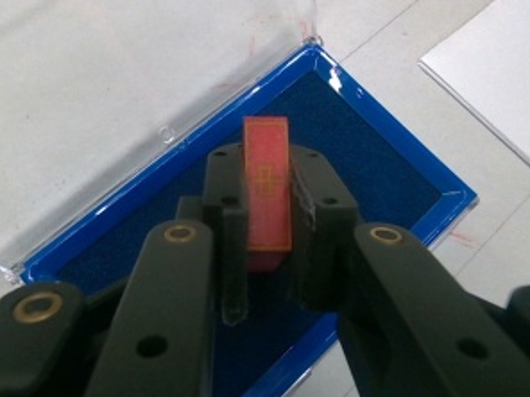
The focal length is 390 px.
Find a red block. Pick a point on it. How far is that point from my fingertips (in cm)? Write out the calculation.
Where the fingertips would meet: at (251, 197), depth ≈ 10.8 cm
Red block: at (267, 143), depth ≈ 10.6 cm
Ahead = object depth − fingertip depth = 10.6 − 10.8 = -0.2 cm
Right of the fingertips ≈ 0.4 cm
Down from the fingertips ≈ -1.5 cm
Straight-line distance = √(ahead² + right² + down²) = √((-0.2)² + 0.4² + (-1.5)²) = 1.6 cm
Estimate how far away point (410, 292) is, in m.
0.064
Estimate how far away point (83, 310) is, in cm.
6.4
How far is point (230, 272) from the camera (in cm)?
8.8
